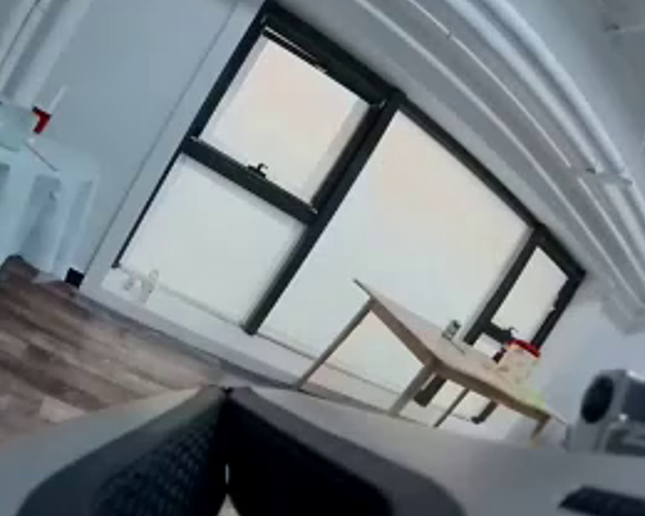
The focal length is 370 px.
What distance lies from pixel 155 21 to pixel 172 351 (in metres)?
1.572

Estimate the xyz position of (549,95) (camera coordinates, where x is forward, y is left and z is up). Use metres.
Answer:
(1.774, -1.194, 0.773)

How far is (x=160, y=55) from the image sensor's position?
1.369 meters

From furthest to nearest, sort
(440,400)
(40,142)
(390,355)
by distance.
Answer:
(440,400) > (390,355) > (40,142)

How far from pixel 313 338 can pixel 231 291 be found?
667 millimetres

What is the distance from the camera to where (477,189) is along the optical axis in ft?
8.784

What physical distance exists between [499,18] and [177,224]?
1848mm

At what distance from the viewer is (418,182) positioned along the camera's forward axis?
2440 millimetres

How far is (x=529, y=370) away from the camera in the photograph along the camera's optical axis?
2.074 m

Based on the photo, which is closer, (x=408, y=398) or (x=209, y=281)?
(x=408, y=398)

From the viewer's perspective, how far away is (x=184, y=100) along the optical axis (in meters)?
1.473

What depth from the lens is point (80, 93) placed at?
1278 millimetres

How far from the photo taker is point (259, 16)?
167.4 centimetres

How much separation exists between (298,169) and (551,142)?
1.555 meters

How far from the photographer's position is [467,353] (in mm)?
2089

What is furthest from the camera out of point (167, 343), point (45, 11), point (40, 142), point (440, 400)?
point (440, 400)

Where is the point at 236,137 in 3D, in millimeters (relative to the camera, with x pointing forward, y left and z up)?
(1951, 451, 662)

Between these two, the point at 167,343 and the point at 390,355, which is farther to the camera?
the point at 390,355

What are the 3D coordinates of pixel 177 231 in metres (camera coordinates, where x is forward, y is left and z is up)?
(1.961, 0.793, 0.136)

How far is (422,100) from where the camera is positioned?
2.099 meters

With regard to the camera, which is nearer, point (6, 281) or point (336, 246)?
point (6, 281)

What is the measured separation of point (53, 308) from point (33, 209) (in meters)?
0.876

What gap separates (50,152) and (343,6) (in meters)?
1.508
